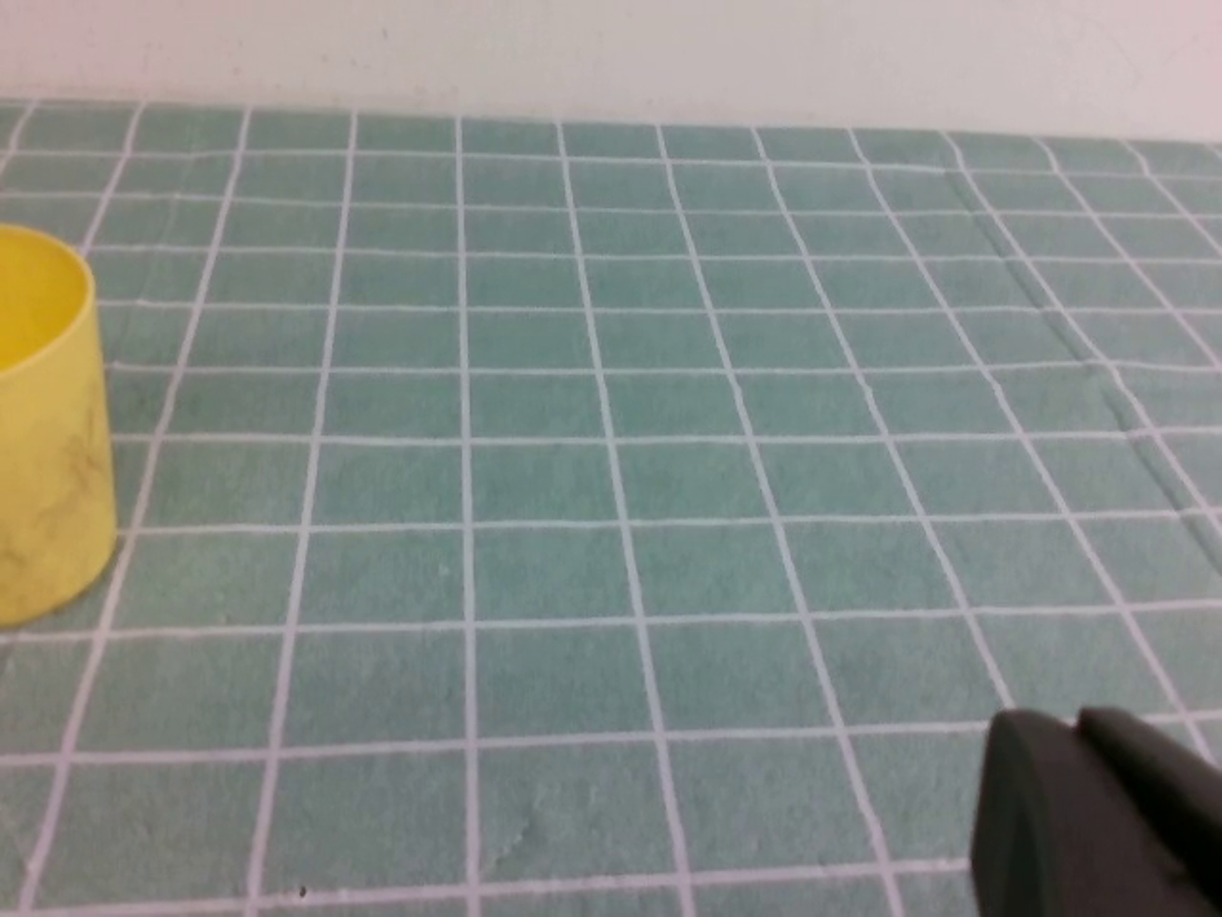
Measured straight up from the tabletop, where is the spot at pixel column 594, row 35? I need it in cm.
3.9 cm
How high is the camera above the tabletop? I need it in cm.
24.9 cm
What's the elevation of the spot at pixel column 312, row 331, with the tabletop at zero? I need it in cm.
0.0 cm
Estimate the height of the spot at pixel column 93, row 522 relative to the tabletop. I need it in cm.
2.4 cm
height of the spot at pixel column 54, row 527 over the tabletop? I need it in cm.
3.3 cm
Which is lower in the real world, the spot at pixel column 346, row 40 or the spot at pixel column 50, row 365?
The spot at pixel column 346, row 40
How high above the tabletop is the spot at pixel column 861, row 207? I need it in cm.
0.0 cm
